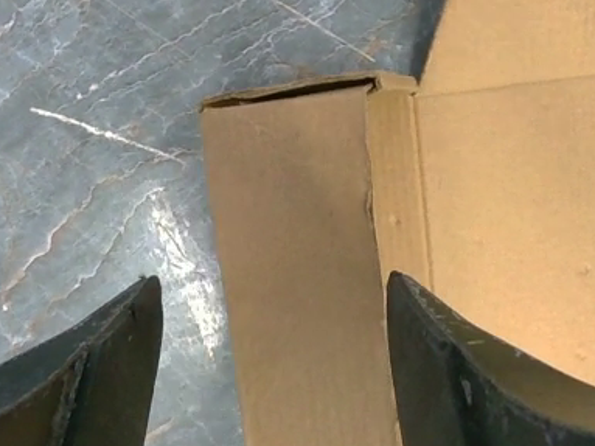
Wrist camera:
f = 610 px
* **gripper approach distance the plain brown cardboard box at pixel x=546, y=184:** 10 cm.
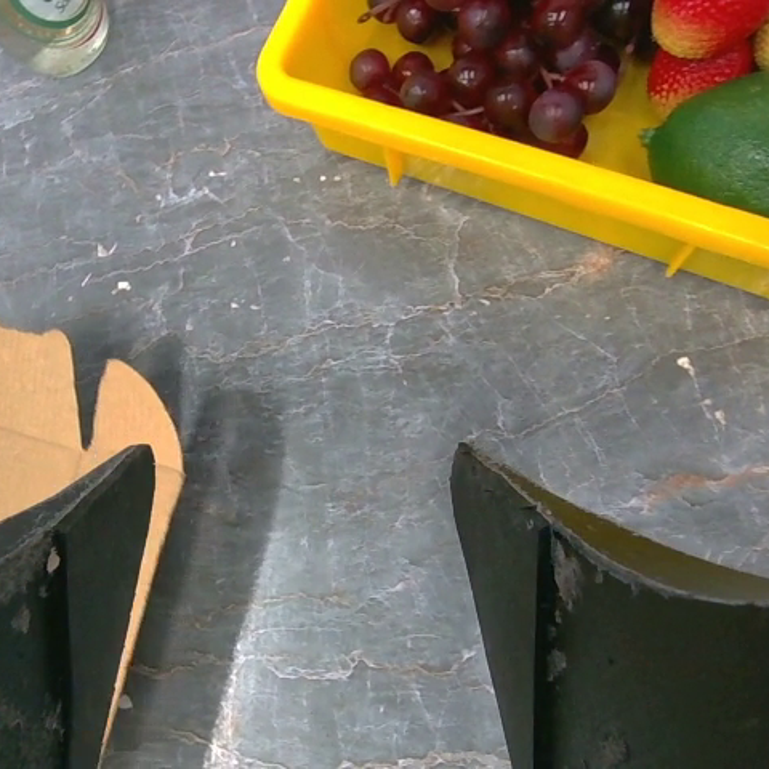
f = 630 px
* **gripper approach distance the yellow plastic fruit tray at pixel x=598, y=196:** 11 cm.
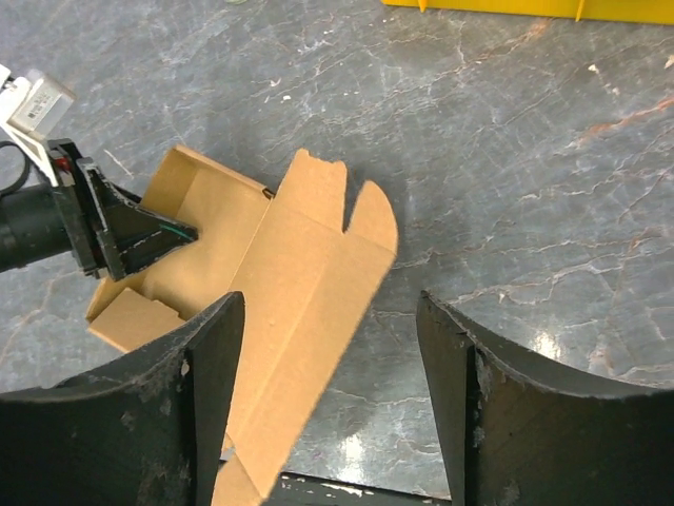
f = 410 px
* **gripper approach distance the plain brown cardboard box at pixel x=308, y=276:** 10 cm.
